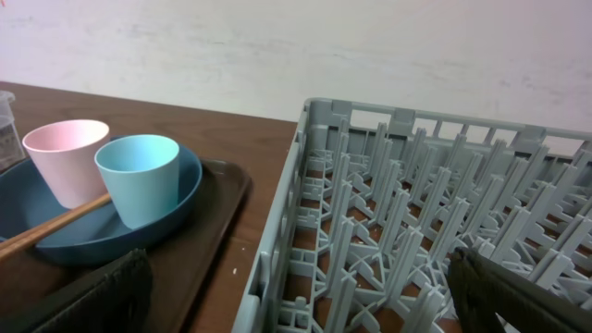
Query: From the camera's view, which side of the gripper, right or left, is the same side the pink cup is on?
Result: left
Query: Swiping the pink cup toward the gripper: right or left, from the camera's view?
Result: right
